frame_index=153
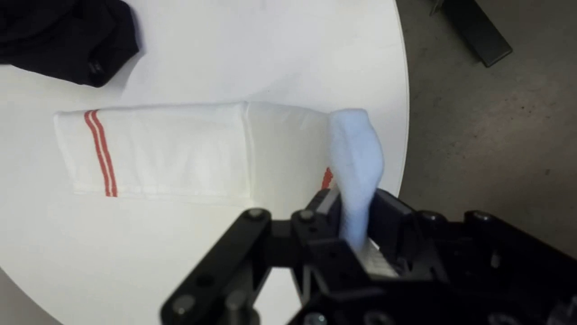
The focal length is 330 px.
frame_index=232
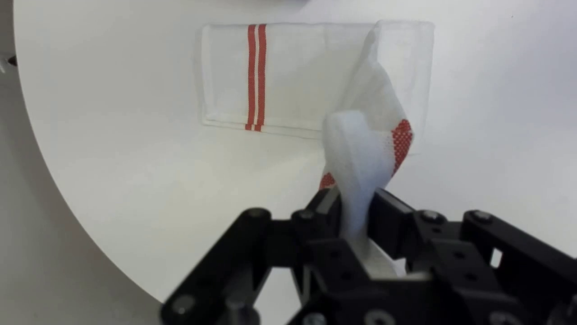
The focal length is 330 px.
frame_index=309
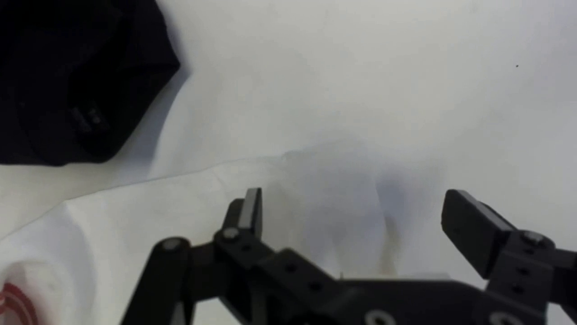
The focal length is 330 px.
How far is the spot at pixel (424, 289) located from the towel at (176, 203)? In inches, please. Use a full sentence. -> Going straight from the spot at pixel (424, 289) to the towel at (176, 203) covers 6.3 inches.
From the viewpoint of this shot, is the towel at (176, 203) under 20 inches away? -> Yes.
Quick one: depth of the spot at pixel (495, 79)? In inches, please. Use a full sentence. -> The camera is separated from the spot at pixel (495, 79) by 6.8 inches.
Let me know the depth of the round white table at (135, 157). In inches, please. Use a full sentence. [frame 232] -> The scene depth at the round white table at (135, 157) is 21.2 inches.
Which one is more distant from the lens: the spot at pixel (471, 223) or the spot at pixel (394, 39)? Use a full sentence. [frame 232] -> Between the spot at pixel (471, 223) and the spot at pixel (394, 39), the more distant from the lens is the spot at pixel (394, 39).
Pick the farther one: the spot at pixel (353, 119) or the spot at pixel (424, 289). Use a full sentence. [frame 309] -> Of the spot at pixel (353, 119) and the spot at pixel (424, 289), the more remote from the camera is the spot at pixel (353, 119).
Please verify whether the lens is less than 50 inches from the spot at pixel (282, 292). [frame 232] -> Yes.
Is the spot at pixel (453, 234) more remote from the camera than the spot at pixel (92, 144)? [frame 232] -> No.
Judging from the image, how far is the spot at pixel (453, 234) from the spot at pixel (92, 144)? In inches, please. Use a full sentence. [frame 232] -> The real-world distance between the spot at pixel (453, 234) and the spot at pixel (92, 144) is approximately 23.5 inches.
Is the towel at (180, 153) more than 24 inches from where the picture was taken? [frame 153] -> No.
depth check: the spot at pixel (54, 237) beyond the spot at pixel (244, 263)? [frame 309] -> Yes.
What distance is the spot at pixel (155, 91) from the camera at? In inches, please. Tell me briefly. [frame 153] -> The depth of the spot at pixel (155, 91) is 18.5 inches.
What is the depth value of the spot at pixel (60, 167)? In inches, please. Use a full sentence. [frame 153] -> From the lens, the spot at pixel (60, 167) is about 22.2 inches away.
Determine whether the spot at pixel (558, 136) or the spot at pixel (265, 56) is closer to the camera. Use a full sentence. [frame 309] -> The nearer to the camera, of the spot at pixel (558, 136) and the spot at pixel (265, 56), is the spot at pixel (558, 136).
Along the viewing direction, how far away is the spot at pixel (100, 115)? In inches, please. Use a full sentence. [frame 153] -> The distance from the camera to the spot at pixel (100, 115) comes out to 19.6 inches.
